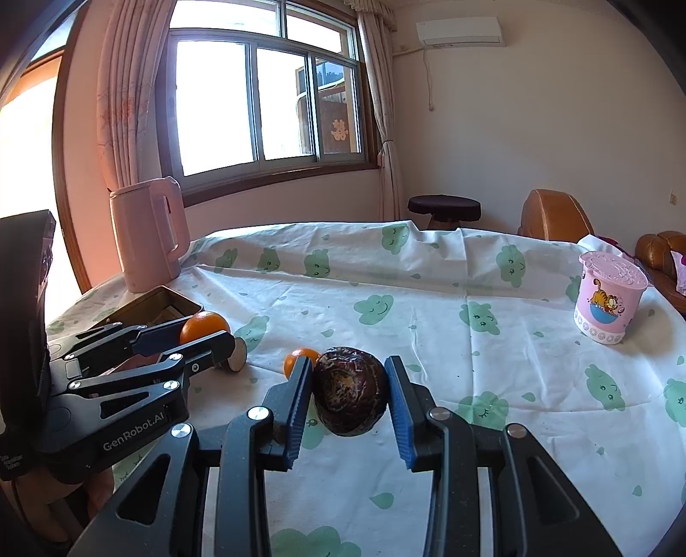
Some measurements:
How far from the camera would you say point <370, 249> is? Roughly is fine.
38cm.
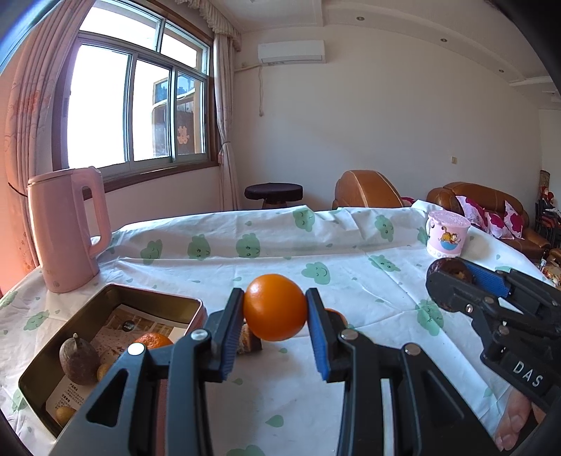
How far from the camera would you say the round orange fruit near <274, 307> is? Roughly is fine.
10cm.
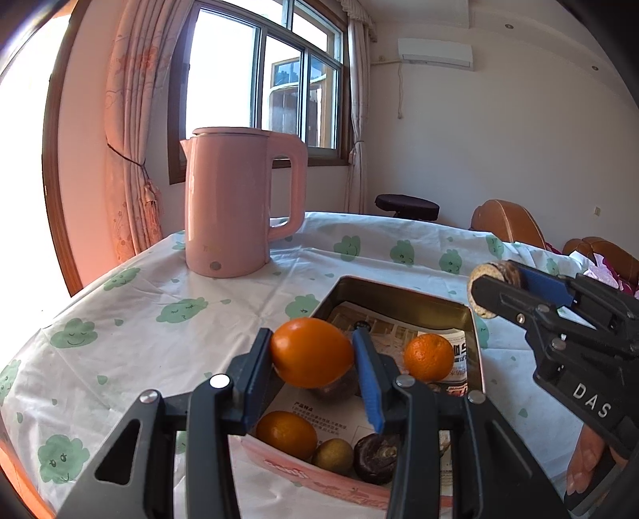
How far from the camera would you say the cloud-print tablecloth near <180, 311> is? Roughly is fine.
26cm.
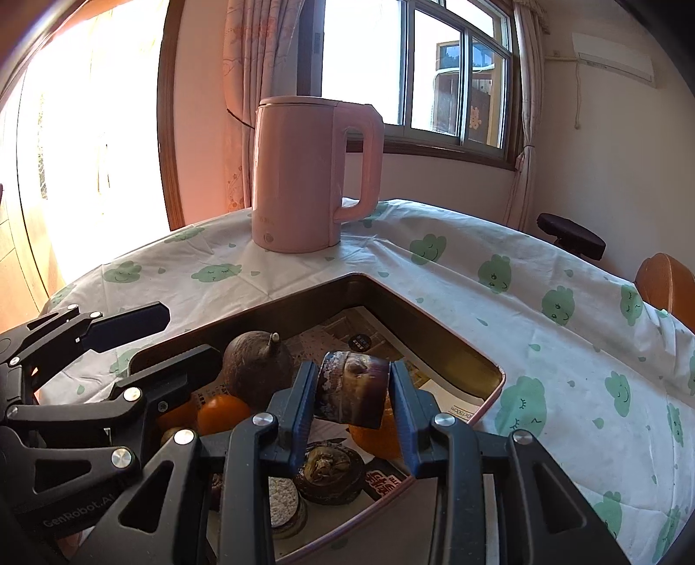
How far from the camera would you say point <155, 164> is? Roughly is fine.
70cm.
